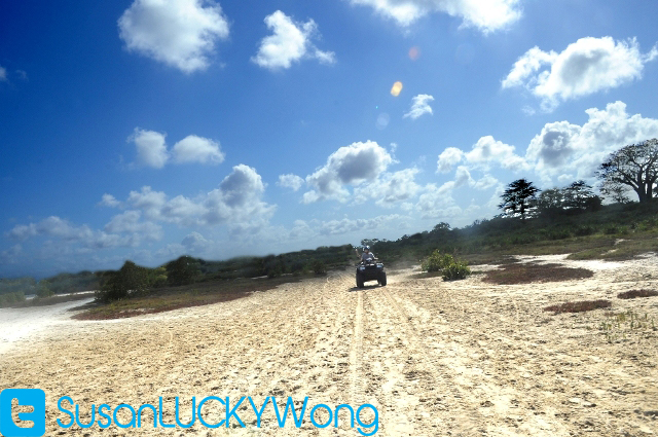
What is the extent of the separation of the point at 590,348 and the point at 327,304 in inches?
454

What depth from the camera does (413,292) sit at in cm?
1917

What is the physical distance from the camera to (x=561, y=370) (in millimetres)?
6230

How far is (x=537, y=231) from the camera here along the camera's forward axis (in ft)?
188

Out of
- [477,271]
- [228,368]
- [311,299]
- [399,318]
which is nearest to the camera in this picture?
[228,368]

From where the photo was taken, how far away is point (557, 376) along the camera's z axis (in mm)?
5992

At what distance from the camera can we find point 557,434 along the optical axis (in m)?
4.34

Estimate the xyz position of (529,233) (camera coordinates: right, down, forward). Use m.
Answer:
(29.04, 2.23, 56.69)

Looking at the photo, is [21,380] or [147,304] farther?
[147,304]

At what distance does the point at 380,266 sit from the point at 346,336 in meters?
14.2

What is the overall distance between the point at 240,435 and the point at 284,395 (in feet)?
4.31

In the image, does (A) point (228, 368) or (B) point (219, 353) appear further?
(B) point (219, 353)

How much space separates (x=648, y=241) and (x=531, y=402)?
30691mm

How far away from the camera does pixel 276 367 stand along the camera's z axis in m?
7.92

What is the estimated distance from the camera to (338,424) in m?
5.14

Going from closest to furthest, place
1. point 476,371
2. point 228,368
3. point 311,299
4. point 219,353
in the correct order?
point 476,371
point 228,368
point 219,353
point 311,299

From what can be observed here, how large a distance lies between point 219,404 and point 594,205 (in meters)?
79.6

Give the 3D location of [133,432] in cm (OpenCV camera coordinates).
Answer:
(-274, 299, 548)

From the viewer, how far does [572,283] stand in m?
15.8

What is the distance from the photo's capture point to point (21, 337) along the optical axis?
1603cm

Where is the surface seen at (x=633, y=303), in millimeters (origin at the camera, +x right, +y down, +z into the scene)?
(7963, 2229, 10250)

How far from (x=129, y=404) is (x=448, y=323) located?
7850 millimetres
